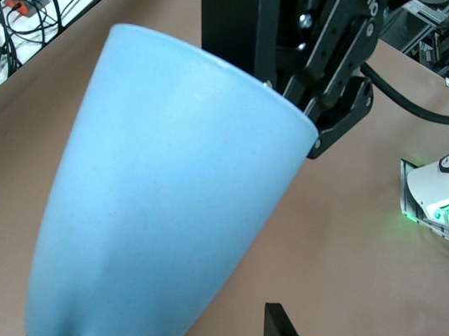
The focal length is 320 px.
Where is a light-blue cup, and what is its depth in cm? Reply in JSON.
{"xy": [184, 153], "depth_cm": 7.5}
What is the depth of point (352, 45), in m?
0.120
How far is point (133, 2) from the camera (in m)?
0.857
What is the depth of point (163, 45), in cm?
7.2
